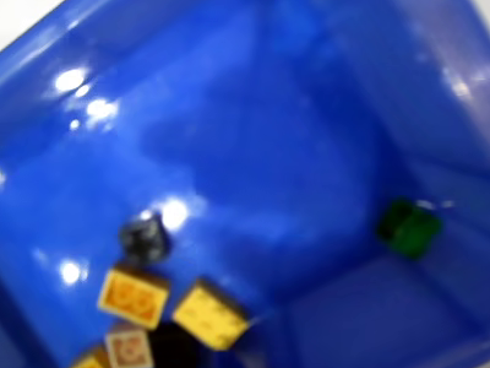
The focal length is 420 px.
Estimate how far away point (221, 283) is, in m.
0.190
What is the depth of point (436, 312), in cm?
12.7
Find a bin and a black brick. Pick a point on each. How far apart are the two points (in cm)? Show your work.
Bin: pixel (441, 61), depth ≈ 10.8 cm
Black brick: pixel (172, 347), depth ≈ 18.1 cm
Difference across the image ≈ 12.9 cm
Depth difference = 18.1 - 10.8 = 7.3 cm
Straight-line distance = sqrt(difference across the image^2 + depth difference^2) = sqrt(12.9^2 + 7.3^2) = 14.8 cm
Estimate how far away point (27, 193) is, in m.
0.199
